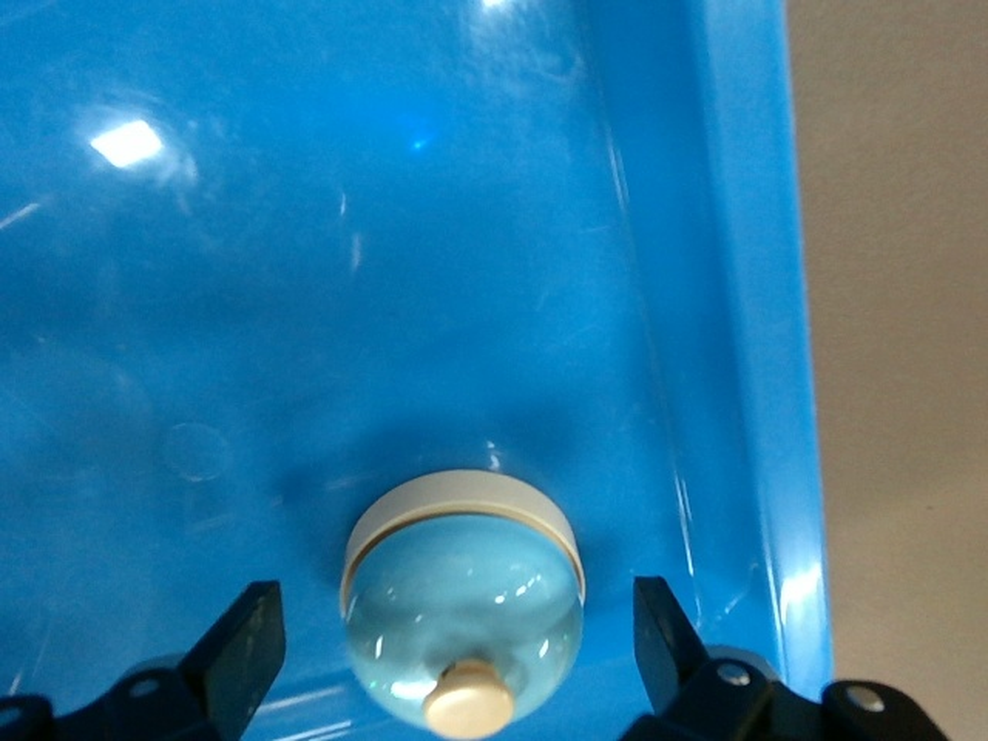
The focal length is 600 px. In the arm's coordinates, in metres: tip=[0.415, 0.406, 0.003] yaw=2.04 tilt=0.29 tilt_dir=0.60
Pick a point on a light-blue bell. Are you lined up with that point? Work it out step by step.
Light-blue bell: pixel (463, 610)
Going straight down, the gripper lands at: (458, 590)
Gap right in the picture ≈ 0.002 m
Gap up in the picture ≈ 0.019 m, ignoring height (the point only appears below the landing spot because of the viewpoint)
Picture right, in the arm's axes = (cos(yaw), sin(yaw)) = (cos(2.04), sin(2.04)) = (-0.452, 0.892)
Picture up, in the arm's axes = (-sin(yaw), cos(yaw)) = (-0.892, -0.452)
Move = gap right * picture right + gap up * picture up = 0.002 * (-0.452, 0.892) + 0.019 * (-0.892, -0.452) = (-0.018, -0.007) m
Target = tip + move = (0.415, 0.406) + (-0.018, -0.007) = (0.397, 0.399) m
Length of the move = sqrt((-0.018)^2 + (-0.007)^2) = 0.019 m
Lined up (within 0.02 m)? 0.019 < 0.02, so yes
